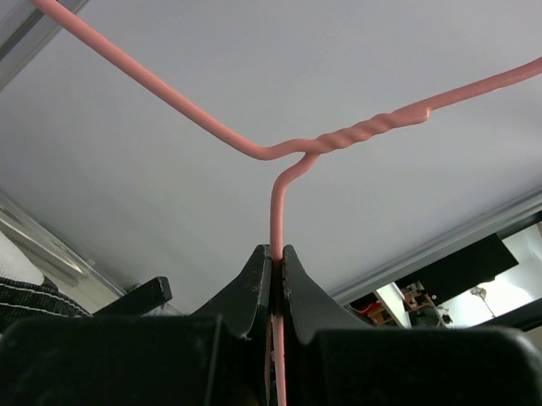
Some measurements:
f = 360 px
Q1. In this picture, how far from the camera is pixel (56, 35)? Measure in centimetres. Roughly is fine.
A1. roughly 44 cm

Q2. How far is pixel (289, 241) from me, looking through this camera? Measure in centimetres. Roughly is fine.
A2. roughly 70 cm

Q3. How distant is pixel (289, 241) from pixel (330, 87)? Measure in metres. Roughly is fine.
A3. roughly 0.31 m

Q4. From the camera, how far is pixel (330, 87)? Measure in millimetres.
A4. roughly 510 mm

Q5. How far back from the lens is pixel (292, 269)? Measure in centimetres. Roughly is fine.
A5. roughly 11 cm

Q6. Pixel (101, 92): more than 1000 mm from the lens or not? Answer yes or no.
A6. no

